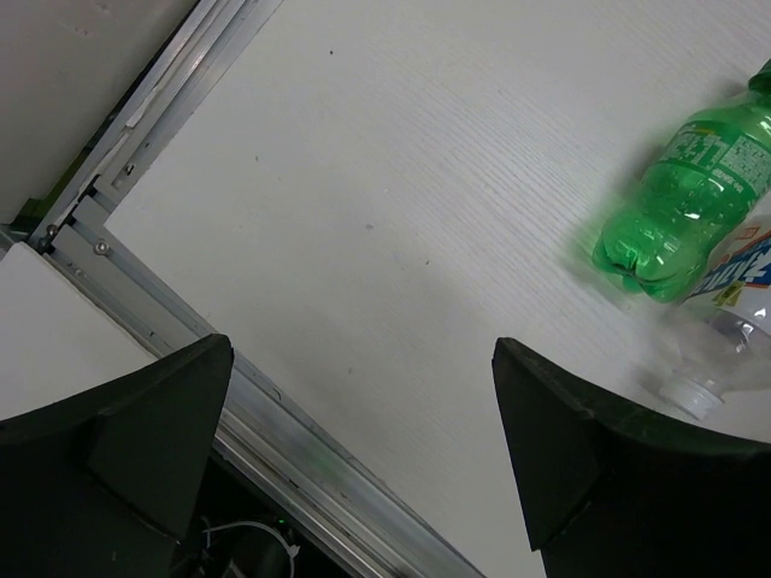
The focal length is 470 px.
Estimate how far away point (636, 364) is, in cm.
32.4
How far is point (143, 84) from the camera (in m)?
0.373
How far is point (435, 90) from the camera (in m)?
0.326
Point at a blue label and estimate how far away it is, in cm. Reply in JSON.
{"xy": [748, 267], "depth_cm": 27.6}
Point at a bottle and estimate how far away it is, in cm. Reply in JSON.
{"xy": [711, 175], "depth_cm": 26.1}
